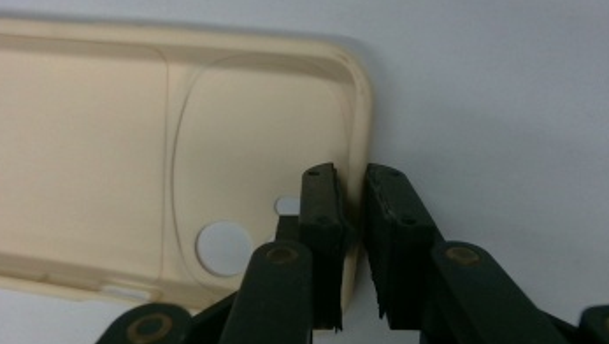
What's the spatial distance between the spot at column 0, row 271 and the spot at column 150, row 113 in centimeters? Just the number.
7.8
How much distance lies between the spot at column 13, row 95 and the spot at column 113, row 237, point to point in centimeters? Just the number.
5.4
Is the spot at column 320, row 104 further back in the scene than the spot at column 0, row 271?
No
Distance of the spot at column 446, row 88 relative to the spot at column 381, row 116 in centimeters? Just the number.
1.9
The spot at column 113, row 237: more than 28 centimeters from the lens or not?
No
